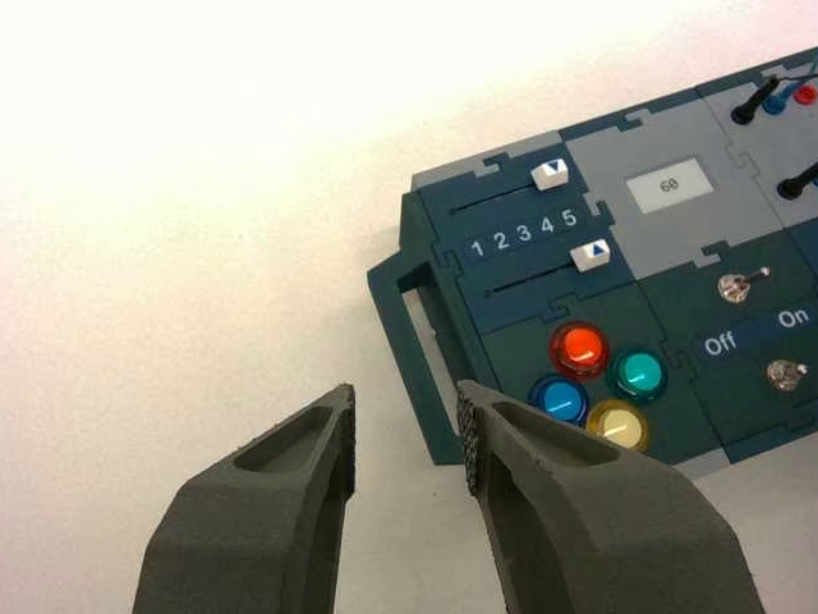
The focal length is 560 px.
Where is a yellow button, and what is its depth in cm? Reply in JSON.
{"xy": [617, 426], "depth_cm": 28.9}
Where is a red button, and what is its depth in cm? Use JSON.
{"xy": [580, 347], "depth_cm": 30.0}
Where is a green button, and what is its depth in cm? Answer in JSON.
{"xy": [639, 374], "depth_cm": 29.5}
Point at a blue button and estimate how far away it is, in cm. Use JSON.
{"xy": [560, 401], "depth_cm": 29.2}
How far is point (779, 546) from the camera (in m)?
0.355
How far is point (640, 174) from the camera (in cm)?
34.2
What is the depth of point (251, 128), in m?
0.461
